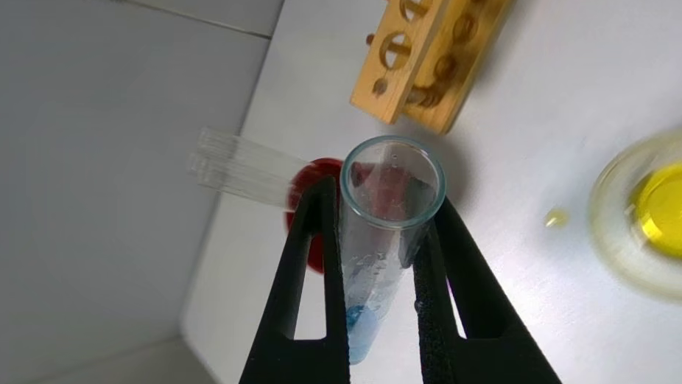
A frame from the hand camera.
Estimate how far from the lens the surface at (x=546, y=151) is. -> approx. 32.4 cm
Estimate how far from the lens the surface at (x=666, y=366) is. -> approx. 28.5 cm
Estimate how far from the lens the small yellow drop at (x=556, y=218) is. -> approx. 32.2 cm
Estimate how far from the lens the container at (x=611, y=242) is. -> approx. 29.5 cm
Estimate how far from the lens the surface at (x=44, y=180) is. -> approx. 39.8 cm
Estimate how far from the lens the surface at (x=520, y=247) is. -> approx. 33.8 cm
